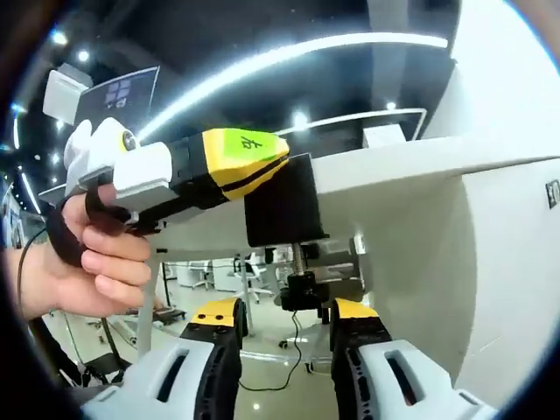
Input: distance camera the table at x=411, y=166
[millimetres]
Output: 96 mm
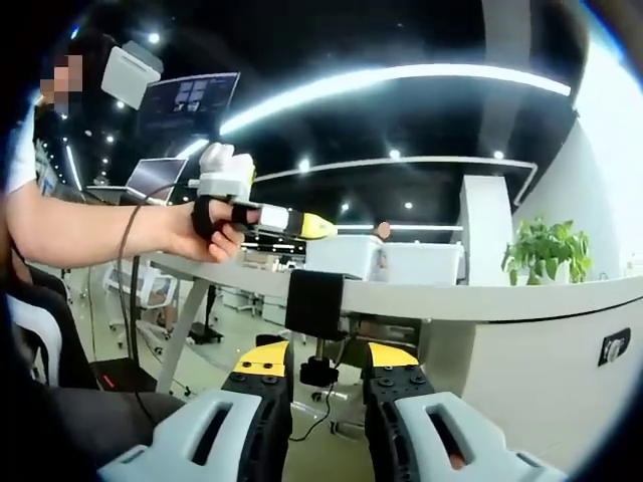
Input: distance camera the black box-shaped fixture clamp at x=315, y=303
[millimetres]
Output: 168 mm
